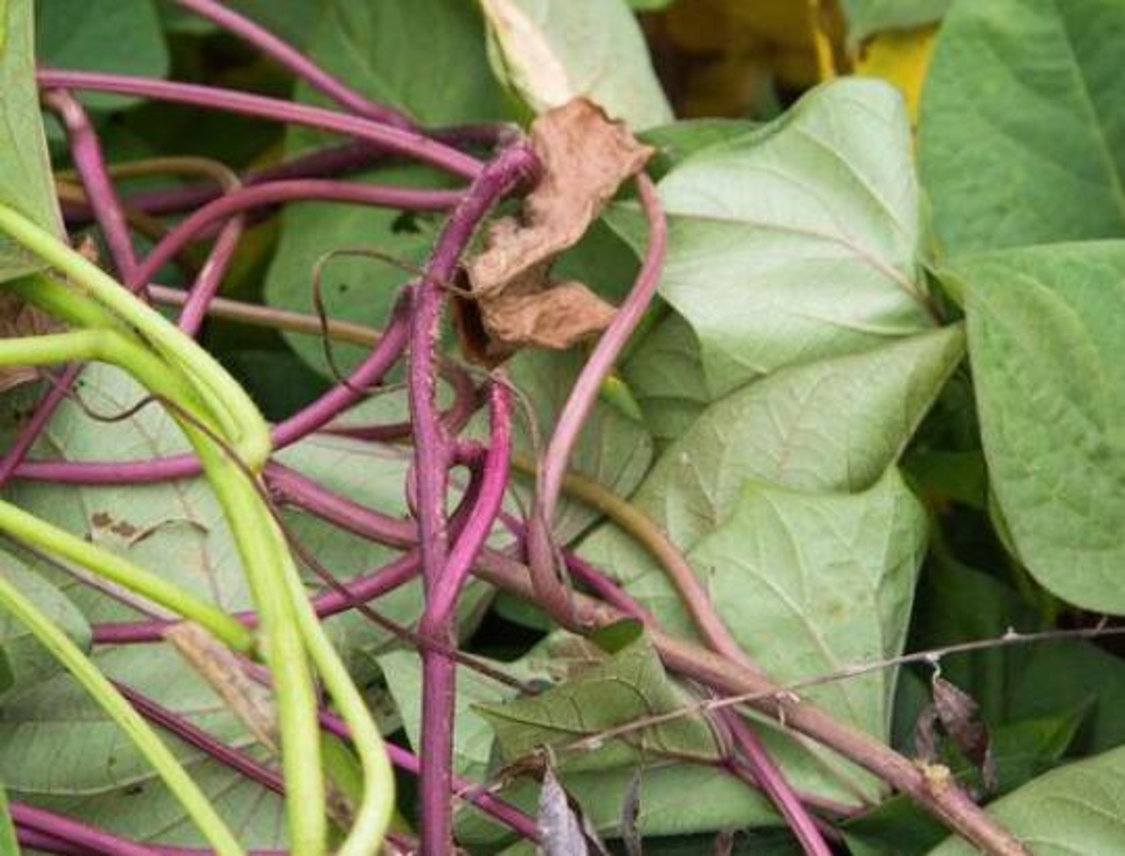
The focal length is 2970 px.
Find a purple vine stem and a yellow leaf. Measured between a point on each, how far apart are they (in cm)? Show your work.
Purple vine stem: pixel (553, 486), depth ≈ 59.0 cm
Yellow leaf: pixel (901, 61), depth ≈ 72.0 cm
Gap in the image plane ≈ 13.1 cm
Depth gap = 72.0 - 59.0 = 13.0 cm
Distance = √(gap in the image plane² + depth gap²) = √(13.1² + 13.0²) = 18.5 cm
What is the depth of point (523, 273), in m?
0.597
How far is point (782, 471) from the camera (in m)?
0.615
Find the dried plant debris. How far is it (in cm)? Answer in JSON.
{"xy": [544, 236], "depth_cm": 60.3}
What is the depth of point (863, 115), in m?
0.646
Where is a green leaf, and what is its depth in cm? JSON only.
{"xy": [584, 786], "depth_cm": 57.8}
